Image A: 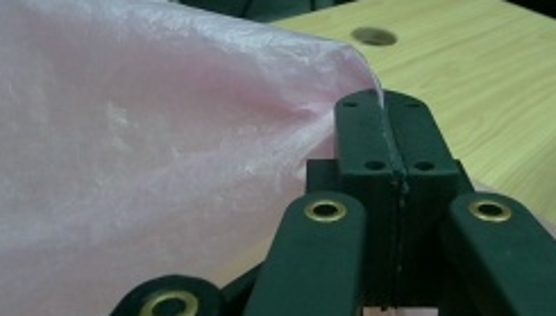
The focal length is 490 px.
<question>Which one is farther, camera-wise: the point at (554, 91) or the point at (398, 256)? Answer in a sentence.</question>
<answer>Seen from the camera, of the point at (554, 91) and the point at (398, 256) the further one is the point at (554, 91).</answer>
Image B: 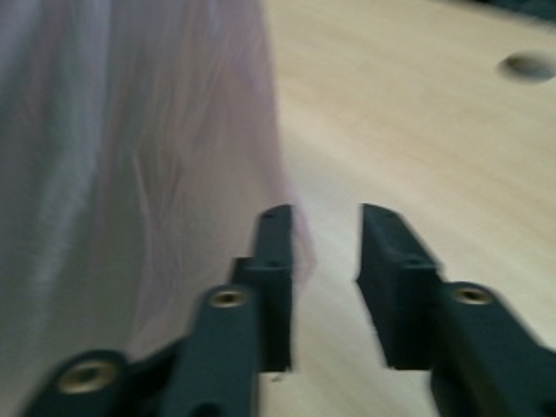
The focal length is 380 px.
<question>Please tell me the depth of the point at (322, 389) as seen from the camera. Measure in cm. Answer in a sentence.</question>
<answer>The point at (322, 389) lies at roughly 18.7 cm from the camera.</answer>
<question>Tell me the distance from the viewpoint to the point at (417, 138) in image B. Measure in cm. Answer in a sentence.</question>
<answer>From the lens, the point at (417, 138) in image B is about 29.8 cm away.</answer>
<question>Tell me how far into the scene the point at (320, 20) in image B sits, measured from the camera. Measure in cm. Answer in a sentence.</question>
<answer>The estimated depth of the point at (320, 20) in image B from the camera is 45.4 cm.</answer>
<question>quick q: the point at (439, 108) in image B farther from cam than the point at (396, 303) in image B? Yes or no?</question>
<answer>Yes.</answer>
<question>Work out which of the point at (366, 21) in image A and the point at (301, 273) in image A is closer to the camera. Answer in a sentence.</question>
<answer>Comparing the point at (366, 21) in image A with the point at (301, 273) in image A, the nearer to the camera is the point at (301, 273) in image A.</answer>
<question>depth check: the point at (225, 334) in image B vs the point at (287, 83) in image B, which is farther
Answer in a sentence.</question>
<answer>Of the two, the point at (225, 334) in image B and the point at (287, 83) in image B, the farther is the point at (287, 83) in image B.</answer>
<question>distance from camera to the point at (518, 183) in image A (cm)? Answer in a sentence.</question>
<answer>The depth at the point at (518, 183) in image A is 33.1 cm.</answer>
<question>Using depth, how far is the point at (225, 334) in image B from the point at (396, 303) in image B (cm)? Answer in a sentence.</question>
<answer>The point at (396, 303) in image B lies at a distance from the point at (225, 334) in image B of about 3.6 cm.</answer>
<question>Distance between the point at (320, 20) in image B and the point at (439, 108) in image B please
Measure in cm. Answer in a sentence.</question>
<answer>From the point at (320, 20) in image B to the point at (439, 108) in image B it is 21.5 cm.</answer>
